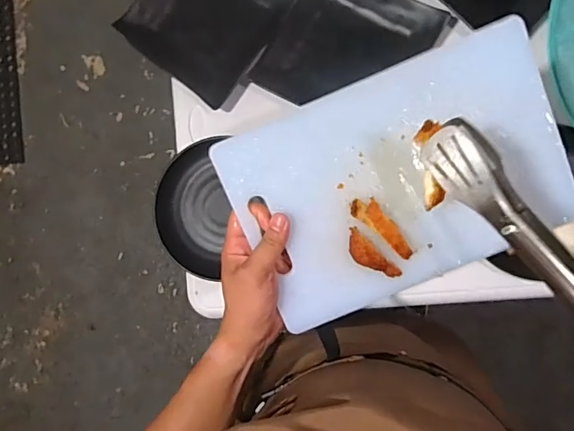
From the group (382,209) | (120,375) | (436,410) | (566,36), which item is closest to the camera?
(436,410)

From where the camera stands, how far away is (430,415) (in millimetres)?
322

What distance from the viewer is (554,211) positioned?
45.1 centimetres

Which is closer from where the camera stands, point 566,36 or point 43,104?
point 566,36

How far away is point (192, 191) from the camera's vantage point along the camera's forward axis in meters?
0.768

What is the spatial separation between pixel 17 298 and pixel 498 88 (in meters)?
1.539

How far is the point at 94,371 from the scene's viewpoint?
143.5 centimetres

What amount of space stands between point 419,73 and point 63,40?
144.2cm

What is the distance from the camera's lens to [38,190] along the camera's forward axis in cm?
151.8

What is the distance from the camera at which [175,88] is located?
78.1 cm

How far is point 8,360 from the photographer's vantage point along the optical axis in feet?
4.856

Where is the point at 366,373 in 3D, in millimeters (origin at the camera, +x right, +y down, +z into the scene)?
(69, 138, 405)

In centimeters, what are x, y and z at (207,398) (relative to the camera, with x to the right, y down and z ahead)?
(-7.4, 17.2, 43.4)

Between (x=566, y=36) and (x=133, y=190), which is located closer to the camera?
(x=566, y=36)

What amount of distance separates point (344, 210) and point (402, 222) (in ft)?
0.176

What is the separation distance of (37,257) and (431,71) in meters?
1.427

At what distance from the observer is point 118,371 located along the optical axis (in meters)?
1.438

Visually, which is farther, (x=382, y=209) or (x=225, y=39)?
(x=225, y=39)

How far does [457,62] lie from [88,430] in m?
1.506

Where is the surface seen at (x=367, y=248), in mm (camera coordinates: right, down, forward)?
(72, 30, 425)

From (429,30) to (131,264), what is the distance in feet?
3.693

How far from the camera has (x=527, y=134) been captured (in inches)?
17.24

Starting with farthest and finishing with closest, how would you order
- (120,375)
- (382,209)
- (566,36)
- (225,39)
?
(120,375) > (225,39) > (566,36) > (382,209)
